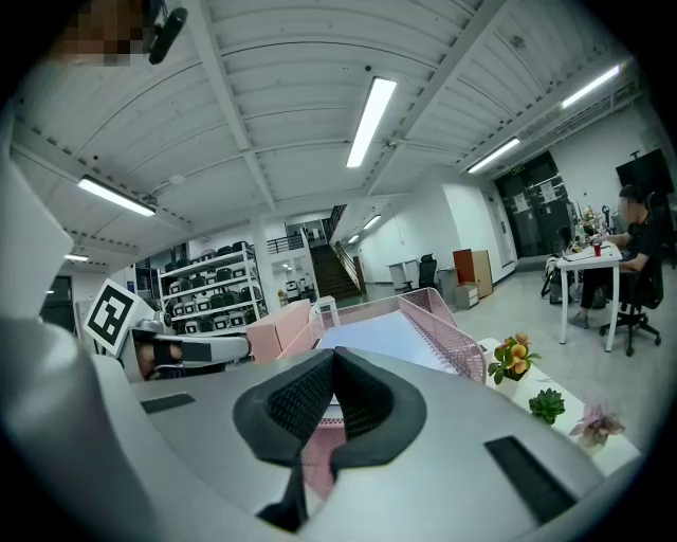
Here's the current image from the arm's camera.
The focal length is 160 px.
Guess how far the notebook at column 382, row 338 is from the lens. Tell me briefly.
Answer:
Somewhere near 0.29 meters.
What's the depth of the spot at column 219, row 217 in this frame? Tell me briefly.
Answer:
I'd estimate 2.86 meters.
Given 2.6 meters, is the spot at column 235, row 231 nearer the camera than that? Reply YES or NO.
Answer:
NO
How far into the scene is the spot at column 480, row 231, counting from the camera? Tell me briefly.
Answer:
2.66 meters or so.
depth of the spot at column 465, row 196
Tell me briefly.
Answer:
2.69 meters.
